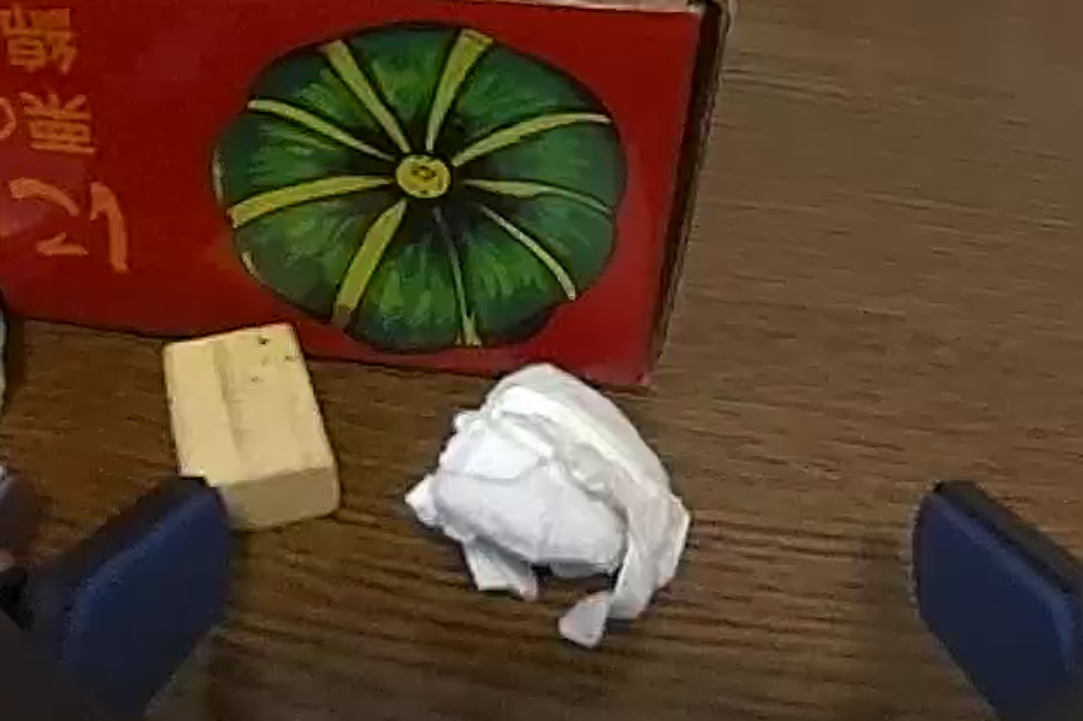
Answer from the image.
Would a gripper entering from the right border of the photo reach the small yellow block located at 245,424 sooner than one entering from the left border? no
Suppose a sheet of paper hides the photo's left half. Would most of the small yellow block located at 245,424 be hidden? yes
